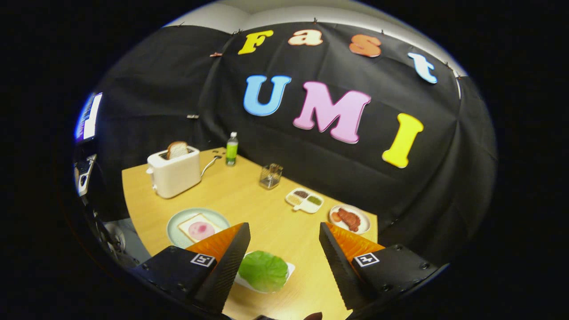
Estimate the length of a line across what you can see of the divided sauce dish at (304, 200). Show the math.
Physical span ≈ 16.3 cm
Opposite edges: (287, 194), (320, 208)
Apparent span = √((320 - 287)² + (208 - 194)²) = 36 px
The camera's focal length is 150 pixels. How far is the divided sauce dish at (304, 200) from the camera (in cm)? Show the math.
Distance = focal length · physical span / apparent span = 150 · 16.3 / 36 = 67.9 cm
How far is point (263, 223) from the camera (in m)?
0.47
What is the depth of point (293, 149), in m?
0.83
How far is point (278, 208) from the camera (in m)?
0.57
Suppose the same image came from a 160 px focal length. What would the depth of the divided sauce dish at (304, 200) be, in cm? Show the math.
Distance = focal length · physical span / apparent span = 160 · 16.3 / 36 = 72.4 cm
